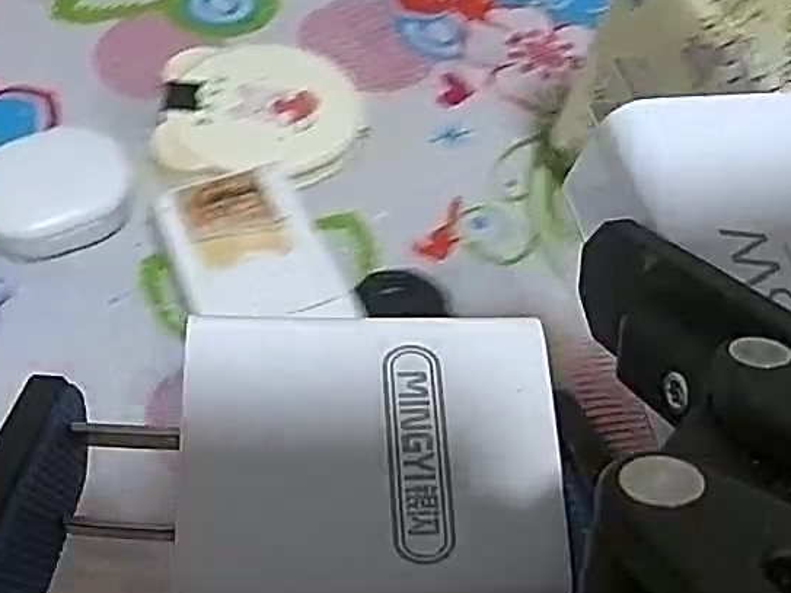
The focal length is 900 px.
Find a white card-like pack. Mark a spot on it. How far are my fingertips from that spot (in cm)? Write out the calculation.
Where the fingertips would meet: at (292, 397), depth: about 13.1 cm
White card-like pack: at (241, 241), depth: about 26.6 cm
Forward = object depth - fingertip depth = 26.6 - 13.1 = 13.5 cm
Right of the fingertips: about -1.6 cm
Down from the fingertips: about -1.2 cm
Distance = sqrt(forward^2 + right^2 + down^2) = sqrt(13.5^2 + (-1.6)^2 + (-1.2)^2) = 13.6 cm
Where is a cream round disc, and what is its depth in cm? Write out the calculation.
Position in the image: (264, 107)
Edges: (160, 114), (364, 111)
Span in the image = sqrt((364 - 160)^2 + (114 - 111)^2) = 204 px
Real span: about 7.5 cm
Depth = focal length * real span / span in the image = 900 * 7.5 / 204 = 33.1 cm
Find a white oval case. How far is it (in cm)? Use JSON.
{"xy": [51, 197], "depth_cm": 28.3}
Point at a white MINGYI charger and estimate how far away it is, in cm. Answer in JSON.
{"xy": [370, 474], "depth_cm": 9.7}
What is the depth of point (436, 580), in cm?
9.0
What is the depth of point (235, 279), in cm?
25.6
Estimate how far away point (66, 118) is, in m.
0.334
